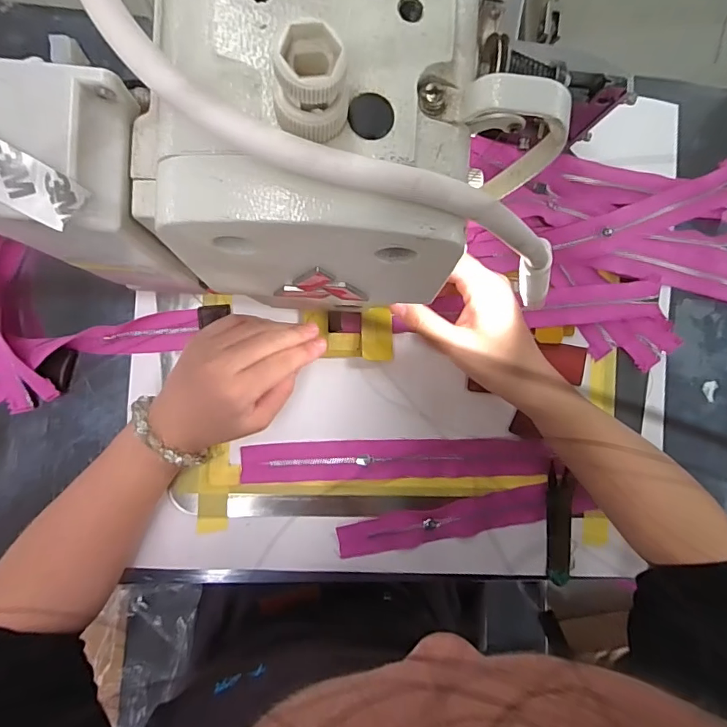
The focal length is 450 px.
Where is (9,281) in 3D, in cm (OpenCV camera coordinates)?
(-28.2, -6.5, 36.1)

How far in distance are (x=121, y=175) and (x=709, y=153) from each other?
0.51 m

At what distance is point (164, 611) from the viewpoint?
52.5 cm

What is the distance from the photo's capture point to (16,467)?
0.36m

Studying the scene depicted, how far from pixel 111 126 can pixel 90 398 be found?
291 millimetres

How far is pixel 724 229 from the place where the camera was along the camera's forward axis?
16.50 inches

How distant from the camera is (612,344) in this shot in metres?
0.40

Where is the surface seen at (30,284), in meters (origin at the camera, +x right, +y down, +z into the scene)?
(-0.274, -0.065, 0.373)

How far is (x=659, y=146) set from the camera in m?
0.42

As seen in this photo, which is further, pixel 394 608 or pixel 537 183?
pixel 394 608

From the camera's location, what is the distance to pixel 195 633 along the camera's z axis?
54.1 cm

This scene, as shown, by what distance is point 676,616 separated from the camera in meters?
0.33

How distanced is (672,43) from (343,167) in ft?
1.73

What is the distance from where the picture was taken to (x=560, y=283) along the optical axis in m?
0.38

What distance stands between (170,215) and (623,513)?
364 mm

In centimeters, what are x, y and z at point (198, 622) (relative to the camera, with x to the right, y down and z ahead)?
(-19.8, 31.2, 54.4)

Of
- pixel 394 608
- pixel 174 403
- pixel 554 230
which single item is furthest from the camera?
pixel 394 608

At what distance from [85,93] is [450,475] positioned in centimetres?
35.0

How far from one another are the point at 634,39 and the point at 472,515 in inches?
19.42

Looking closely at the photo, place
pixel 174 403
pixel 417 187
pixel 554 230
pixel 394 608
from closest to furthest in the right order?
1. pixel 417 187
2. pixel 174 403
3. pixel 554 230
4. pixel 394 608

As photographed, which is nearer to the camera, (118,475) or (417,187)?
(417,187)

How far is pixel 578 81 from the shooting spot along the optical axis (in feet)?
1.00
